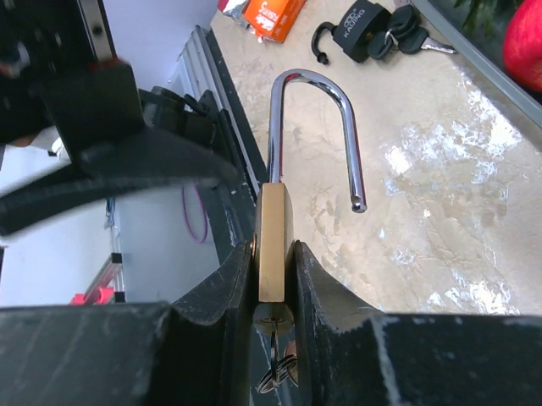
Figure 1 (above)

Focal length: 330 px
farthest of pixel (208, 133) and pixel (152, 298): pixel (152, 298)
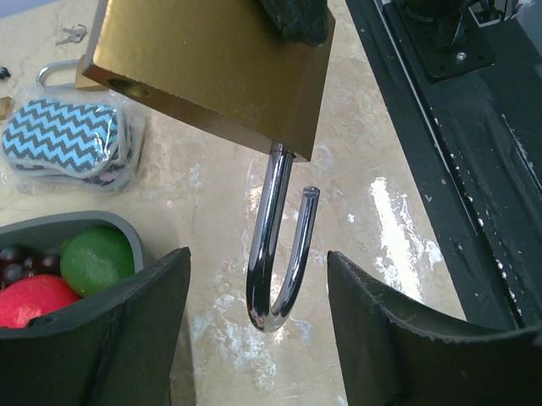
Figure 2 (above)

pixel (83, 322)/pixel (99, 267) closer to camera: pixel (83, 322)
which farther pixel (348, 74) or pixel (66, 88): pixel (66, 88)
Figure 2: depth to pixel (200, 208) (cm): 36.0
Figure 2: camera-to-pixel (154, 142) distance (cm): 39.8
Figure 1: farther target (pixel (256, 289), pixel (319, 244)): pixel (319, 244)
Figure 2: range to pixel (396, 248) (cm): 31.2
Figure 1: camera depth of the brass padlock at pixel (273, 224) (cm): 11.7
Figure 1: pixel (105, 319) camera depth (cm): 3.3
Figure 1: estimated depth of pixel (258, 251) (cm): 11.4
